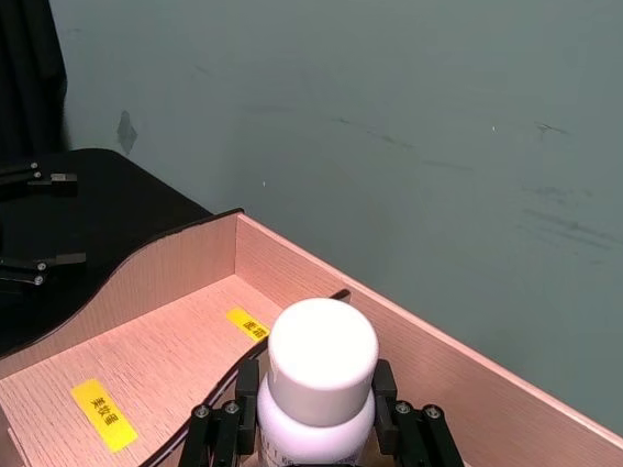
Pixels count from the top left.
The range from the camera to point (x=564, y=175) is 30.2 cm.
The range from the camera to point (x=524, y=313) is 35.1 cm.
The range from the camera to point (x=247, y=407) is 14.1 cm.
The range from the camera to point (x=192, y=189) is 63.7 cm.
